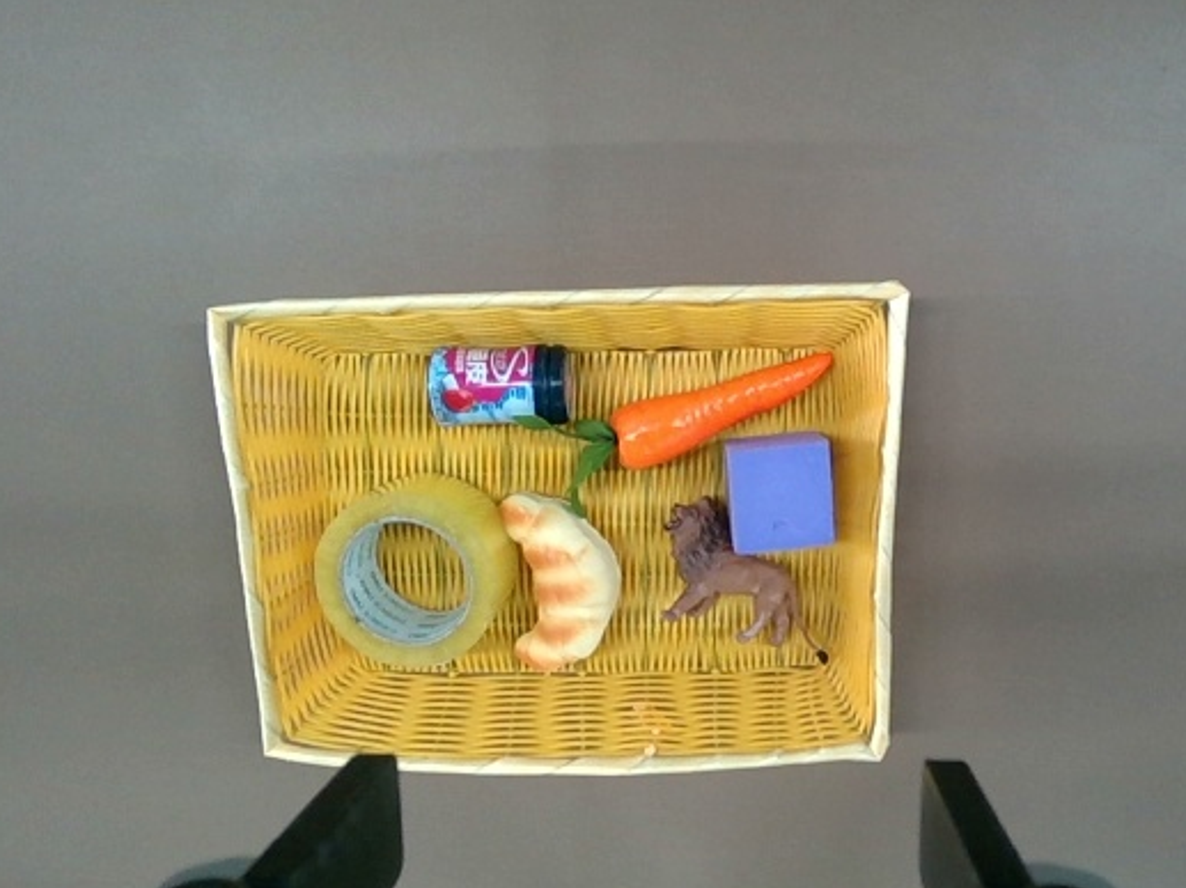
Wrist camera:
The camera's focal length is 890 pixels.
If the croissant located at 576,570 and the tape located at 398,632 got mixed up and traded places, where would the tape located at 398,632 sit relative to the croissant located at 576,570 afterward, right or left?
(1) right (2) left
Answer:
1
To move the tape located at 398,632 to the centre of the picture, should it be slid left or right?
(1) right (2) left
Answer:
1
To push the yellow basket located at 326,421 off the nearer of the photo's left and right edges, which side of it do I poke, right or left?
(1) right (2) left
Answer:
1
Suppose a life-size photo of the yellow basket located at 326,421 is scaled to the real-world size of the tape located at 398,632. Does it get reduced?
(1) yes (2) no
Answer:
1
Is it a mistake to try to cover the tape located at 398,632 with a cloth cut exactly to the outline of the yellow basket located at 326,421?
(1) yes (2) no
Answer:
2
